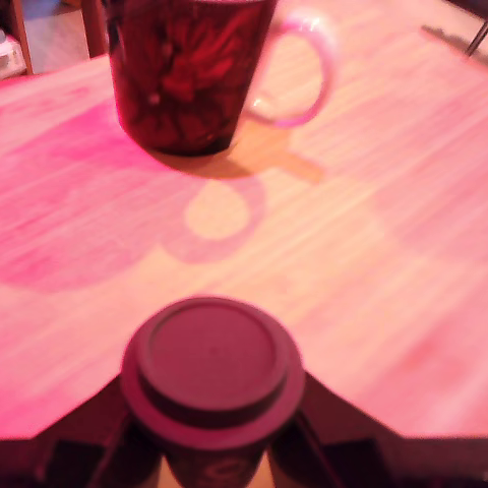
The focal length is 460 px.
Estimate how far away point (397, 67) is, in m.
0.292
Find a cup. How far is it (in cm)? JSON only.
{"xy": [212, 373], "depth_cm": 8.1}
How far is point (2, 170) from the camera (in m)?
0.207
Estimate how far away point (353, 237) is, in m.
0.207
